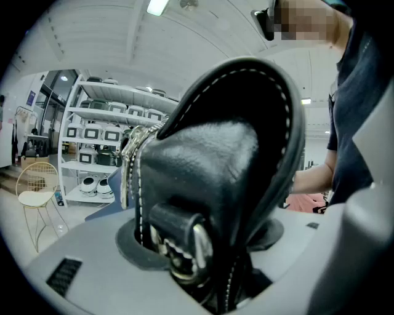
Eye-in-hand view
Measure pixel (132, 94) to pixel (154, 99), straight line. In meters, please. ~0.413 m
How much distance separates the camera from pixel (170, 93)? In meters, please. The depth is 1.935 m.
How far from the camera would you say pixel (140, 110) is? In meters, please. The depth is 1.362 m.
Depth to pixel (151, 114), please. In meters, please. The depth is 1.472 m.
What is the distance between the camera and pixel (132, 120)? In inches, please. Its depth is about 53.6 in.
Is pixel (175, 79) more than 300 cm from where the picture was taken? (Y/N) N.
